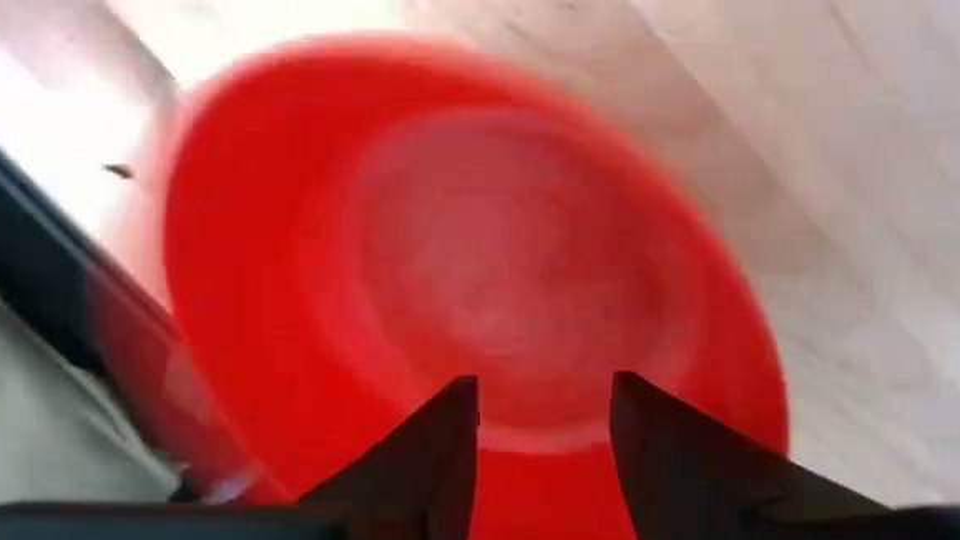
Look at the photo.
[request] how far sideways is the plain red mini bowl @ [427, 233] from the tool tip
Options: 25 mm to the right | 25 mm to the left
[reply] 25 mm to the left
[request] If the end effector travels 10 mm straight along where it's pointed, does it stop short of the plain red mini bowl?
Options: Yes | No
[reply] Yes
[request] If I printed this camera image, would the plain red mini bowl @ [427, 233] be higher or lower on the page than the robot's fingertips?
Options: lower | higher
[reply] higher
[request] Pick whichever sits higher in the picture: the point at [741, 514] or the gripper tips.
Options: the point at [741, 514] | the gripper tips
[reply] the gripper tips
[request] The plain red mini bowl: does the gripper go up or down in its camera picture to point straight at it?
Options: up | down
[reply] up
